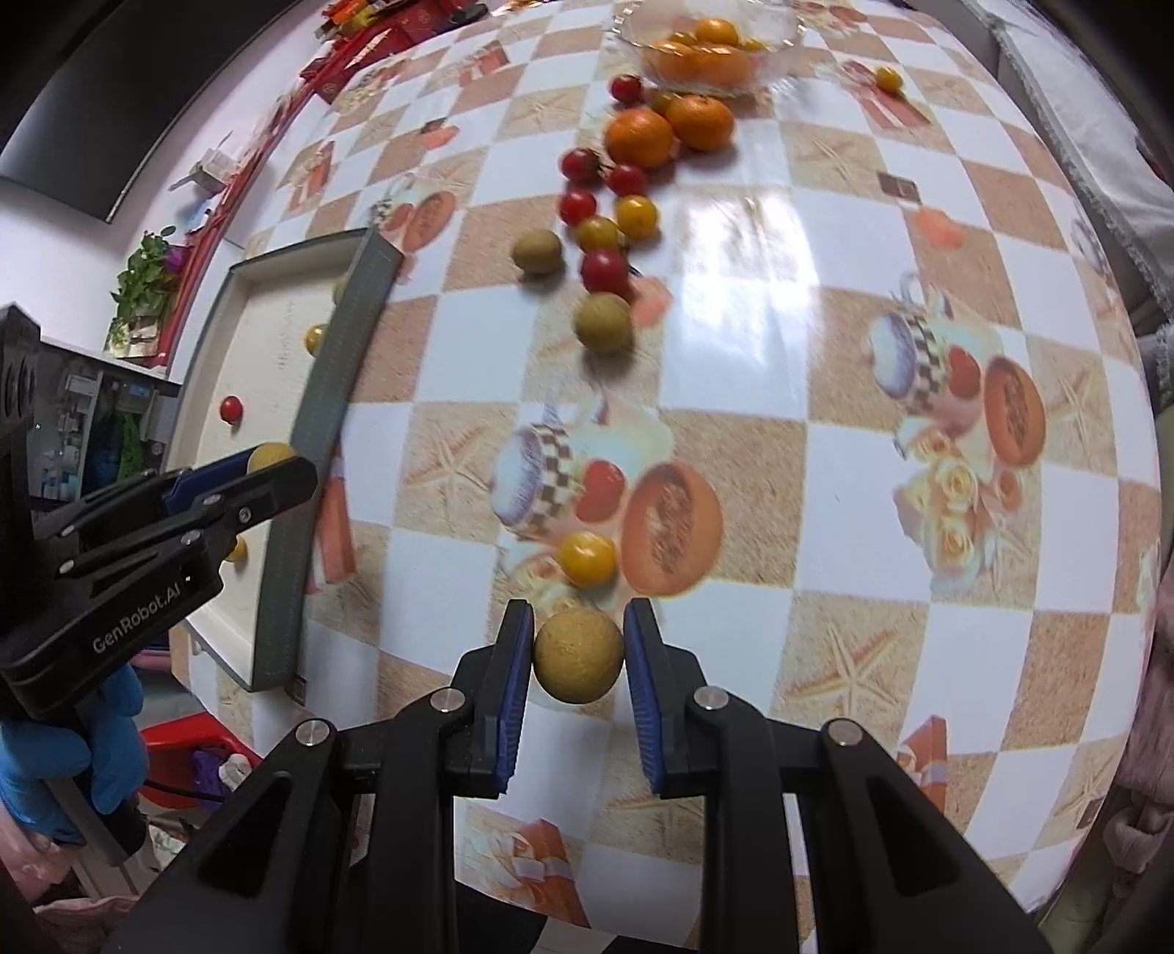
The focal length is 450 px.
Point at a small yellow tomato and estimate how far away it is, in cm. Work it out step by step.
Position in the image: (588, 564)
Edges: (560, 566), (616, 552)
Apparent size = √((616 - 560)² + (566 - 552)²) = 58 px
Physical size ≈ 2.2 cm
Depth = focal length × physical size / apparent size = 450 × 2.2 / 58 = 17.1 cm
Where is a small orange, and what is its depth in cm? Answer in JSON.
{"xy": [637, 137], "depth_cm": 17.3}
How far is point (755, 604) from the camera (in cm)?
16.2
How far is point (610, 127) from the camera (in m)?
0.179
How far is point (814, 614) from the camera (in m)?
0.154
